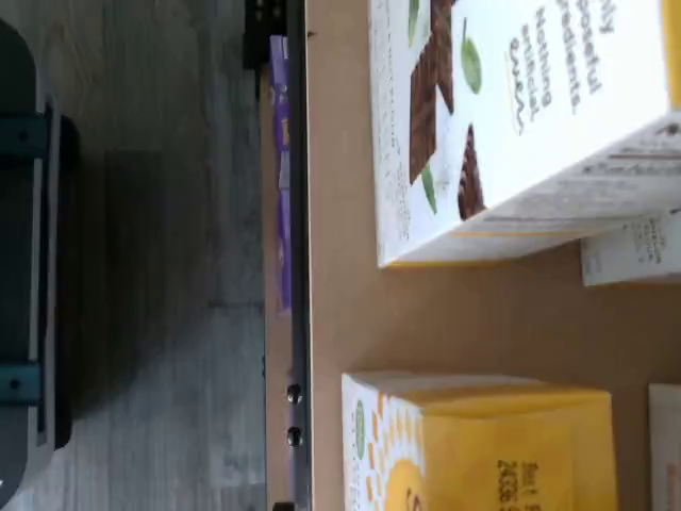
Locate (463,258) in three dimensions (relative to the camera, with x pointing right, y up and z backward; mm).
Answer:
(43, 3, -245)

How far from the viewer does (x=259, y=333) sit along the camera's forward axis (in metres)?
0.983

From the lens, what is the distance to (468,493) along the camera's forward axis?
136mm

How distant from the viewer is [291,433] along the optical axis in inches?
12.43

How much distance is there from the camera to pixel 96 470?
0.921 metres

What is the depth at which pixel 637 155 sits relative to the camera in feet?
0.347

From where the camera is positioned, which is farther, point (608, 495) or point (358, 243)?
point (358, 243)

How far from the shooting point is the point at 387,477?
0.173 m

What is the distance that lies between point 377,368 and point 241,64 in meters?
0.863

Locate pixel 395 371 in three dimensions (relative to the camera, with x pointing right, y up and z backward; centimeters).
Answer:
(1.9, -4.4, -27.1)

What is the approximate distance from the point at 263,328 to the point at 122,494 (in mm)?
306

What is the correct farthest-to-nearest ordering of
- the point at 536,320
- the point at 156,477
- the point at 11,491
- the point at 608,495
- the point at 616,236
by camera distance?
the point at 156,477 → the point at 11,491 → the point at 536,320 → the point at 616,236 → the point at 608,495

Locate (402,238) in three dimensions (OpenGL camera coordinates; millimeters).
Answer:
(19, 10, -228)

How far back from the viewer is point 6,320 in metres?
0.621

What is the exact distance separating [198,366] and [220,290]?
0.391 ft

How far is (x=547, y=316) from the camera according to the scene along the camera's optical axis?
28.5cm

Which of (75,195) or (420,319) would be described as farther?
(75,195)

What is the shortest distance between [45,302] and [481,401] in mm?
624

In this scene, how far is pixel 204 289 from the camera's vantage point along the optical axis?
0.978m

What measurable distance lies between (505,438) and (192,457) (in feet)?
2.898

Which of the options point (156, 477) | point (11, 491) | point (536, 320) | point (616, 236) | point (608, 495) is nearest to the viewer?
point (608, 495)

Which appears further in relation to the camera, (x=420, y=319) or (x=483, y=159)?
(x=420, y=319)

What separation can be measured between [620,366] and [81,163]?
2.901 feet
